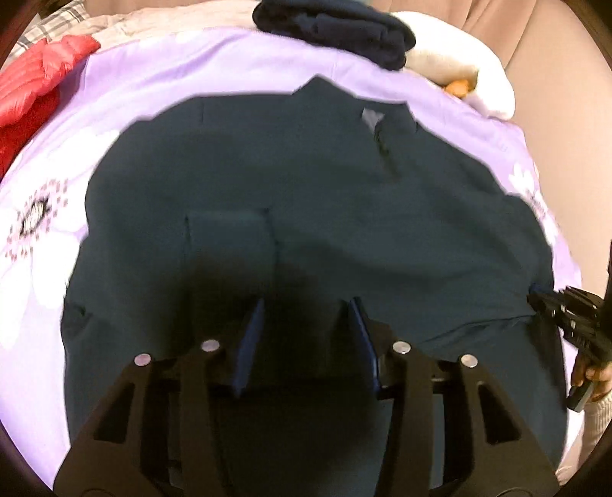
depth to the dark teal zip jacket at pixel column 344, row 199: 185 millimeters
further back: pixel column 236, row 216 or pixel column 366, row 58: pixel column 366, row 58
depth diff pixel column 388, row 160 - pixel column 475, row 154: -143 millimeters
